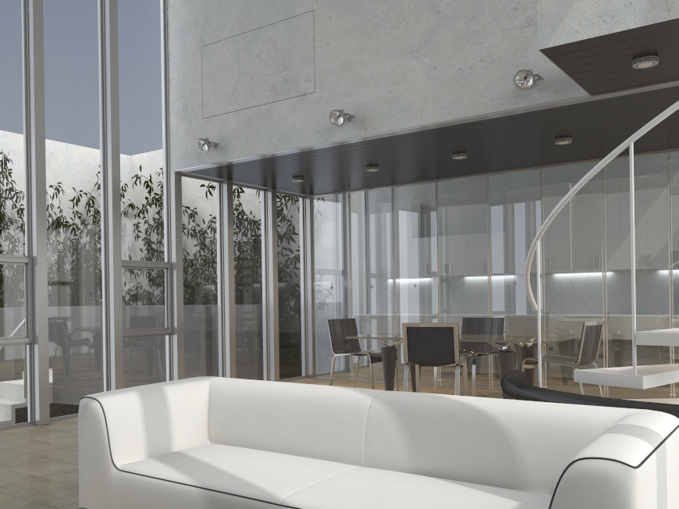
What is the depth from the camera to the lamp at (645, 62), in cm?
450.1
